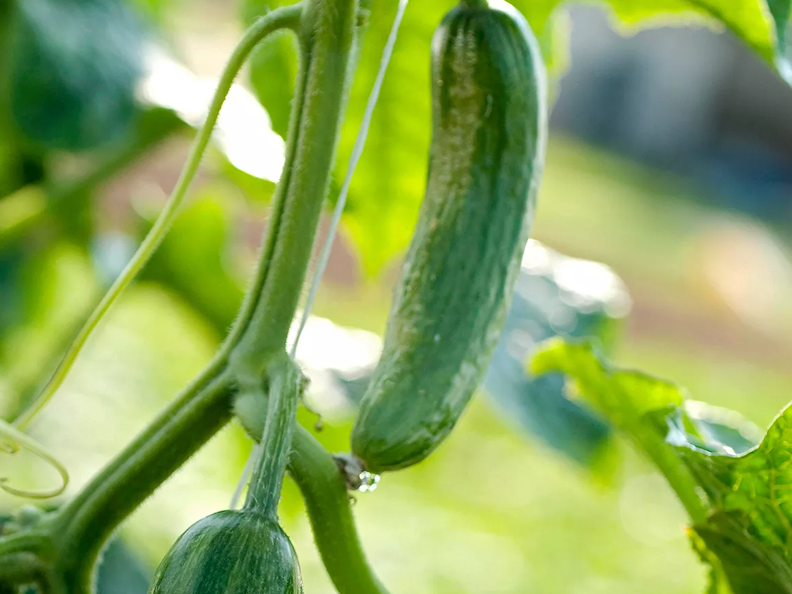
the hanging cucumber located at (460,234) camera range	51.0cm.
the surface at (174,442) depth value	49.7cm.
viewer distance to the thin tendril located at (133,267)	52.9cm.
farthest of the surface at (378,174) and the surface at (783,440)	The surface at (378,174).
depth of the surface at (790,508)	52.1cm.
the hanging cucumber located at (460,234) distance from the thin tendril located at (133,267)	8.7cm.
